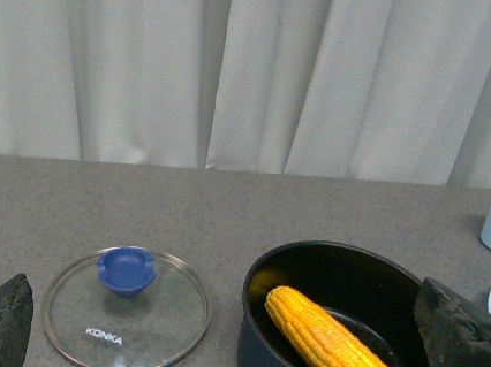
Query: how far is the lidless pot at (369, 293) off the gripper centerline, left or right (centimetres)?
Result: About 18 centimetres right.
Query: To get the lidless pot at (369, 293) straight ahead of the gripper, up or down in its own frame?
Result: Move the gripper down.
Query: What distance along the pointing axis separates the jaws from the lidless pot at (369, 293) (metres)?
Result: Roughly 0.26 metres ahead of the tips.
